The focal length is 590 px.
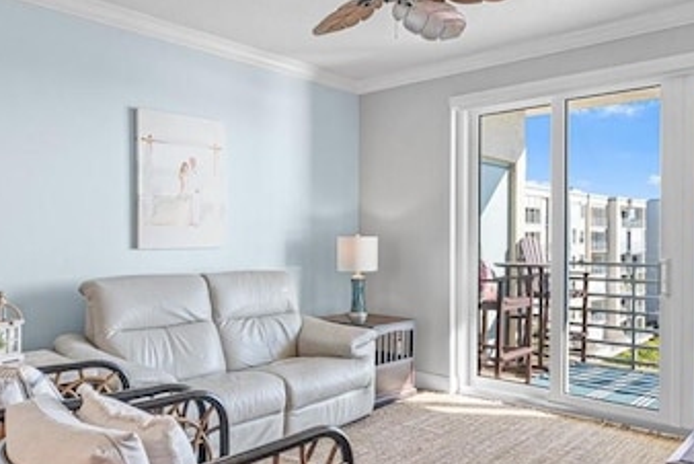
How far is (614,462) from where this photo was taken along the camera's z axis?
296cm

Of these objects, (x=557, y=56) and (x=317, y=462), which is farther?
(x=557, y=56)

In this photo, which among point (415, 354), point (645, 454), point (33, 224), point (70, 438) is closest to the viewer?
point (70, 438)

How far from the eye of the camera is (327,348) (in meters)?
4.04

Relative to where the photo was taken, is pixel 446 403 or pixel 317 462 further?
pixel 446 403

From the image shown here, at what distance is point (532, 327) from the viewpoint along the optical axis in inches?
173

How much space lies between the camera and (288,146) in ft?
15.7

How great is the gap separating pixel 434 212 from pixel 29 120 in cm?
267

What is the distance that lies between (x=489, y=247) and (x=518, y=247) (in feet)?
0.76

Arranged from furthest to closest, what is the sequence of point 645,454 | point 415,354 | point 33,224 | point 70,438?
point 415,354 > point 33,224 > point 645,454 > point 70,438

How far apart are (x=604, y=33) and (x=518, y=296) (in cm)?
201

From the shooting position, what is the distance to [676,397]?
3295mm

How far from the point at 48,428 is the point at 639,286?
3.39 m

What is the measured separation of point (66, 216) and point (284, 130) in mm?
1669

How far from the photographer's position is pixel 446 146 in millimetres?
4538

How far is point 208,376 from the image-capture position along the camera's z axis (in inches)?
142

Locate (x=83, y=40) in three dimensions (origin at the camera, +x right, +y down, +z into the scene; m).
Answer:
(-1.50, -1.13, 3.79)

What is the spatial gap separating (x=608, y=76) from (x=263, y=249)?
2774 mm

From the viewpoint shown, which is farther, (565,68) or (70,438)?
(565,68)

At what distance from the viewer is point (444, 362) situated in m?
4.56

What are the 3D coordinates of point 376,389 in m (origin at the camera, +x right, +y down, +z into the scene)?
(0.24, 1.13, 4.21)

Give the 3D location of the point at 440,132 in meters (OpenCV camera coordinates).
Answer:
(0.76, -0.79, 4.59)

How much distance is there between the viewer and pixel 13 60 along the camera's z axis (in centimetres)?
355
